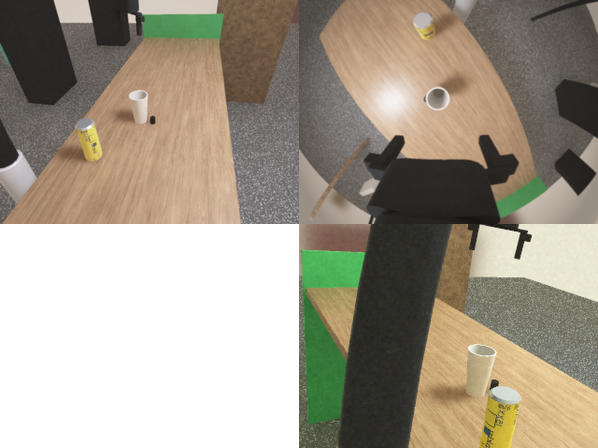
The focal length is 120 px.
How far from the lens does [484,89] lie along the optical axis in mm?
443

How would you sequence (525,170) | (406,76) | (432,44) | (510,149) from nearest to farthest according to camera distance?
(432,44) < (406,76) < (510,149) < (525,170)

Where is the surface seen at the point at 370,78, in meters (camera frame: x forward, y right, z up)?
(0.397, -0.315, 0.136)

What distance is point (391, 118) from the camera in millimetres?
460

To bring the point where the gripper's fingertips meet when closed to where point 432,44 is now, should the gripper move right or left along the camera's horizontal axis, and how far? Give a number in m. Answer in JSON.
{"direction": "left", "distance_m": 0.047}

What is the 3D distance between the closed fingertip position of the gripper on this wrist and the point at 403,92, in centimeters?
35.8

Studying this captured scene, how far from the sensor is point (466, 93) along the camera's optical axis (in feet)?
1.46

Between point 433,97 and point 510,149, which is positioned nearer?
point 433,97

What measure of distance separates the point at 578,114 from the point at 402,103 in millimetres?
1977

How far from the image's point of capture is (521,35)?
0.99 m

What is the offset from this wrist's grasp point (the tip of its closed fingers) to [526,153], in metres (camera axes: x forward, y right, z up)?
(0.458, 0.481, -0.223)

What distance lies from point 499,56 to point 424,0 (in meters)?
1.00

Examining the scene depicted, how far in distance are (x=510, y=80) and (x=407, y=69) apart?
1147mm

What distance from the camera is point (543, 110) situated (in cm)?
132.3

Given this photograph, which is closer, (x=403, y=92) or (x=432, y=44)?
(x=432, y=44)

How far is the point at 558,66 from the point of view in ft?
3.64

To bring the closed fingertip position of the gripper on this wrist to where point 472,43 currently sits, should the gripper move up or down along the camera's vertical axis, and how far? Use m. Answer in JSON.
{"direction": "up", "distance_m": 0.281}

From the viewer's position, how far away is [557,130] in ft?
4.88

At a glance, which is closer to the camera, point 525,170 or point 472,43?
point 472,43

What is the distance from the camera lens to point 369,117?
452mm

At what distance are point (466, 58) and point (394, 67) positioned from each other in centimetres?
27.1

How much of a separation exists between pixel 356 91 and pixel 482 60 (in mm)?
540

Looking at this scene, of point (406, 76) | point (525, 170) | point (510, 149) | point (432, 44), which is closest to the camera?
point (432, 44)

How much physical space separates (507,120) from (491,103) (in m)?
0.12

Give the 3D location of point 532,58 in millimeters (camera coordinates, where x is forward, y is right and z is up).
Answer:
(1082, 1017, 644)

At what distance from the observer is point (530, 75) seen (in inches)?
45.36

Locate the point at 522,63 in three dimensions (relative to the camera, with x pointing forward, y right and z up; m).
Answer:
(1.104, 0.854, 0.553)
